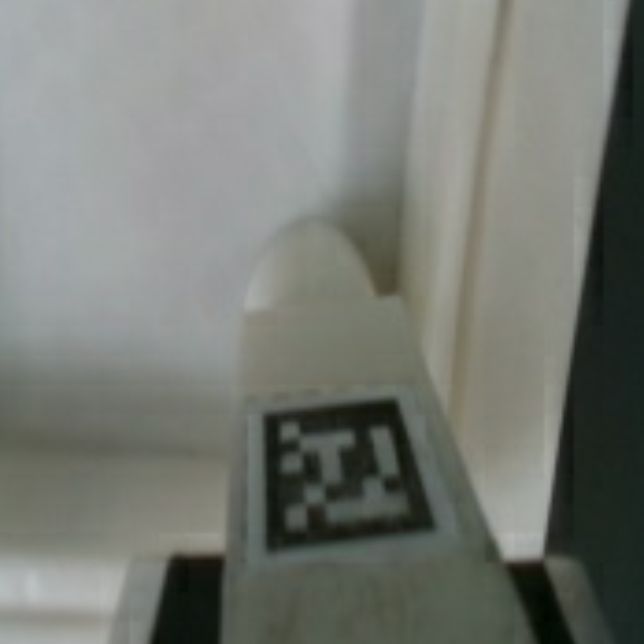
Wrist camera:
Prompt: Please compare point column 608, row 579 and point column 38, row 75 and say which is nearer to the camera.
Response: Point column 38, row 75

Prompt: Give me the range from the camera to point column 138, row 401.
Response: 141 millimetres

Prompt: For this image, determine the depth of point column 612, row 553.
Response: 160 millimetres

Prompt: In this picture, how far from the camera is point column 483, row 79?
Response: 103 millimetres

Prompt: Distance from point column 38, row 75 to point column 608, row 579?
Response: 159 millimetres

